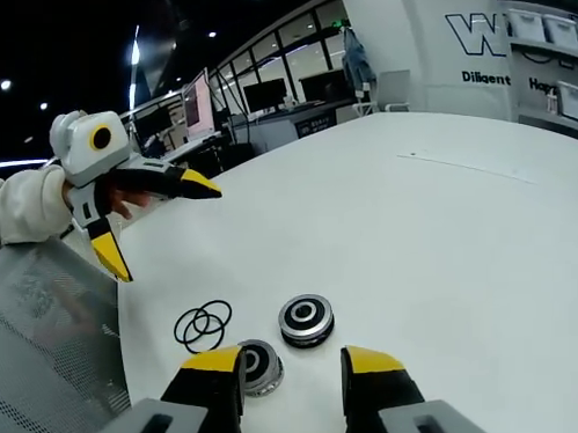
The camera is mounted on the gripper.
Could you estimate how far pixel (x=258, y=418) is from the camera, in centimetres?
Estimated at 12.1 cm.
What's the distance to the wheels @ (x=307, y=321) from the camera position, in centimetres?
The camera is 16.6 cm from the wheels @ (x=307, y=321).
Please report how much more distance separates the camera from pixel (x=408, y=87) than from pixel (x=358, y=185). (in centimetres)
Approximately 150.1 cm.
